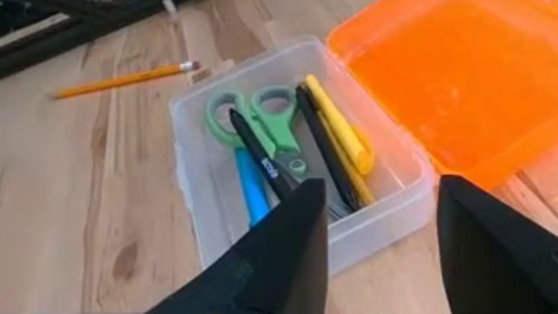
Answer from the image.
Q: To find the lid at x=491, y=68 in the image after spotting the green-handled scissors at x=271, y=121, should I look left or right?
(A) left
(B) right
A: B
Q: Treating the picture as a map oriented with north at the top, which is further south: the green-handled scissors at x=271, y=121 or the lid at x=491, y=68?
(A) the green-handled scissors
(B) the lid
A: A
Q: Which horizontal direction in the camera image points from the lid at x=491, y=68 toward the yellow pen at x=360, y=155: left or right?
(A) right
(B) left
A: B
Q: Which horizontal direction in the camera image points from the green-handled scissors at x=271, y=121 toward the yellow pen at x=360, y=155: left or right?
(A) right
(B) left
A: A
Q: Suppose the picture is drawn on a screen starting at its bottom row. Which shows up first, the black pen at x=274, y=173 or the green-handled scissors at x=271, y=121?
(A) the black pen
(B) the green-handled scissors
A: A
